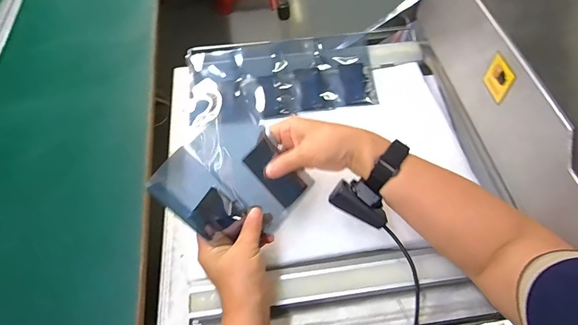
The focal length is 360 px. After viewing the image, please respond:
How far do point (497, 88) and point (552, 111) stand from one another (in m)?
0.090

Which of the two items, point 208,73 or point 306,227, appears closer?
point 306,227

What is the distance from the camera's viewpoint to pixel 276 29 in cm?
131.1

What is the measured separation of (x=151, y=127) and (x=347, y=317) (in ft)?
1.348

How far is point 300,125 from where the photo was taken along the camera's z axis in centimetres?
42.9

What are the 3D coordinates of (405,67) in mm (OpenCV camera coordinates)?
(201, -164, 621)

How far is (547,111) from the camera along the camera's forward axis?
38.2cm

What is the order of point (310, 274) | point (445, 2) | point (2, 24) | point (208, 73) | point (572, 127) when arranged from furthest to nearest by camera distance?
1. point (2, 24)
2. point (208, 73)
3. point (445, 2)
4. point (310, 274)
5. point (572, 127)

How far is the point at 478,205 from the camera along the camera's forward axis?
0.382 metres

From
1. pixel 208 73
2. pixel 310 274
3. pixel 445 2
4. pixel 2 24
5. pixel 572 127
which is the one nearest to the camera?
pixel 572 127

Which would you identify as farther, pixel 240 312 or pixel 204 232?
pixel 204 232

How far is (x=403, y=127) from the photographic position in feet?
1.856

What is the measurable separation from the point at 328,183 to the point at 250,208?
120 millimetres

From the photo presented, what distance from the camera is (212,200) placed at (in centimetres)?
41.7

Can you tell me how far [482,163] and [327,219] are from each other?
0.264 meters

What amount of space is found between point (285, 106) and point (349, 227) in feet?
0.734

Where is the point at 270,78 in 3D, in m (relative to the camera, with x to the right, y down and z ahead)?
(-0.031, -0.142, 0.614)

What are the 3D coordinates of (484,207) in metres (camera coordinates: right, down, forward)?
(0.206, 0.047, 0.381)

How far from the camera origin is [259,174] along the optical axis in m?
0.440

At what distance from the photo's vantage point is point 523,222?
14.67 inches

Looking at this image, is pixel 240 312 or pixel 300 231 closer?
pixel 240 312

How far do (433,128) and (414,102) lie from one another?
58 millimetres

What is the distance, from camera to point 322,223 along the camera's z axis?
47.8 cm
